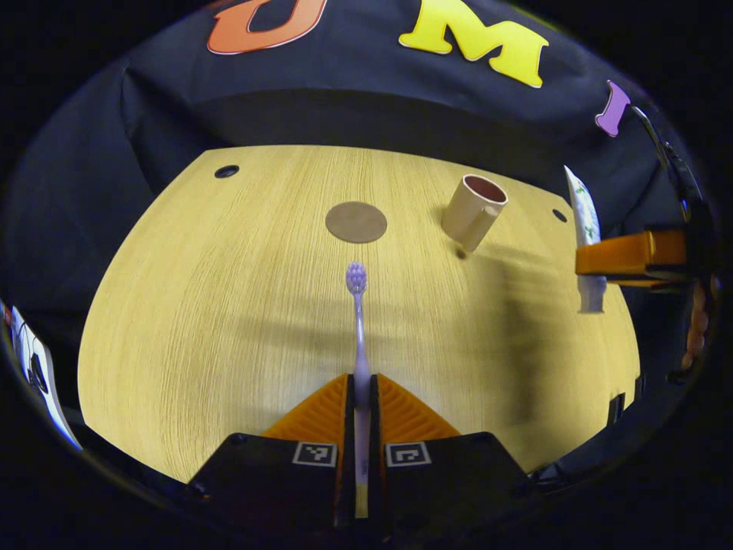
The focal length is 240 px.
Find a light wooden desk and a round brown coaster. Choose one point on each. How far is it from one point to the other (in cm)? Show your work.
Light wooden desk: at (224, 305), depth ≈ 24.8 cm
Round brown coaster: at (356, 221), depth ≈ 34.7 cm
Gap in the image plane ≈ 19.8 cm
Depth gap = 34.7 − 24.8 = 9.9 cm
Straight-line distance = √(gap in the image plane² + depth gap²) = √(19.8² + 9.9²) = 22.1 cm
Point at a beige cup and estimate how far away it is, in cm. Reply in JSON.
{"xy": [470, 210], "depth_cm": 29.7}
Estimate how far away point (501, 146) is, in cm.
46.3
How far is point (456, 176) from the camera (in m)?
0.481
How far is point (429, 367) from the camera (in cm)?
24.1
